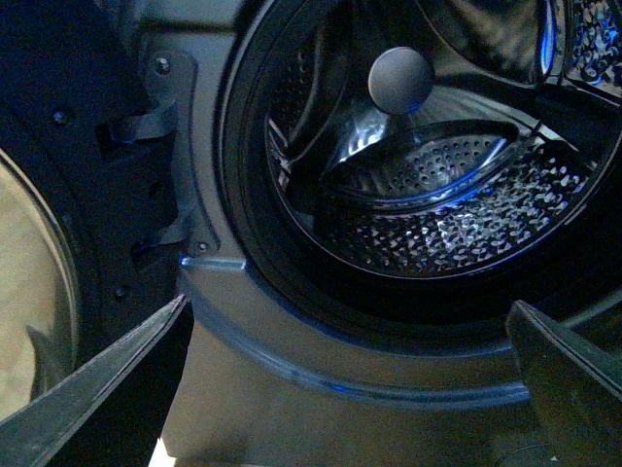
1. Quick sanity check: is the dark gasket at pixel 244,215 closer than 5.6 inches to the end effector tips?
no
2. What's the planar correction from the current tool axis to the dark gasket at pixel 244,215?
left by 2.6 inches / down by 3.1 inches
